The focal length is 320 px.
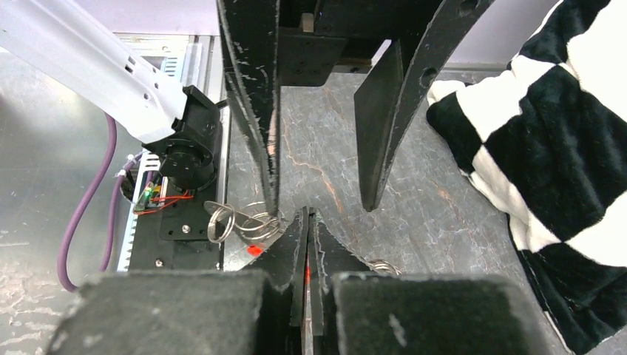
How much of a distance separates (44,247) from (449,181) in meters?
0.580

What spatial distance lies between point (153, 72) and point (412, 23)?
278mm

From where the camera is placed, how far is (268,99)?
13.3 centimetres

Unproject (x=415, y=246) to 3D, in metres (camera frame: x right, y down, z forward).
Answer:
(0.148, 0.097, 0.455)

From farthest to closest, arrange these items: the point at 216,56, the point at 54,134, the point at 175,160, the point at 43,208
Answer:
the point at 216,56
the point at 54,134
the point at 43,208
the point at 175,160

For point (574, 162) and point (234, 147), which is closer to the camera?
point (574, 162)

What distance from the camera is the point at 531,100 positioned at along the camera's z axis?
1.309 feet

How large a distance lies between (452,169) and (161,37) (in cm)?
58.2

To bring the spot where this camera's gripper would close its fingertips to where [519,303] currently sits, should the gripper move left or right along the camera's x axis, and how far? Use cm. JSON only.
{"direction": "right", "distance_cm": 2.3}

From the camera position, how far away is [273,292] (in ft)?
0.134

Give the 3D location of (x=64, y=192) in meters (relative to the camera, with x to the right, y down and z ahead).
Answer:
(-0.345, 0.020, 0.442)

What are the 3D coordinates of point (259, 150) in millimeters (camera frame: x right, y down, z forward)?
(-25, -13, 152)

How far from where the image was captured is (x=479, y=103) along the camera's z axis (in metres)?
0.463

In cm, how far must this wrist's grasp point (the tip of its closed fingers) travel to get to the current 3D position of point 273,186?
2.4

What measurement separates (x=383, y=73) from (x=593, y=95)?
0.350 meters

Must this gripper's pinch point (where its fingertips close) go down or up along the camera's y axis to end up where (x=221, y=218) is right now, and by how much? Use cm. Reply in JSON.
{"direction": "down", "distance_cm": 3.8}

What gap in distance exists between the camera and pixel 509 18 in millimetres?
627

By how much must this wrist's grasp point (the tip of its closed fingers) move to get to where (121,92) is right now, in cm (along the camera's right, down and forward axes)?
(-17.1, -9.5, 13.9)

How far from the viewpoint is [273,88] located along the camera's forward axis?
0.131 meters

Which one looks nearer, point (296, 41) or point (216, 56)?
point (296, 41)

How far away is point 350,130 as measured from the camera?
54.3cm

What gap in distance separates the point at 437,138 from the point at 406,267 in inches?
9.37

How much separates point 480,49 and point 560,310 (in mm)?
534

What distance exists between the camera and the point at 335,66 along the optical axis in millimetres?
191

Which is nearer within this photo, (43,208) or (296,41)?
(296,41)

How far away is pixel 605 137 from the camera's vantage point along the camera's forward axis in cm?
35.3

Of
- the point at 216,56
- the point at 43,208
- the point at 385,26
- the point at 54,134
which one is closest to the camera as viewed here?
the point at 385,26
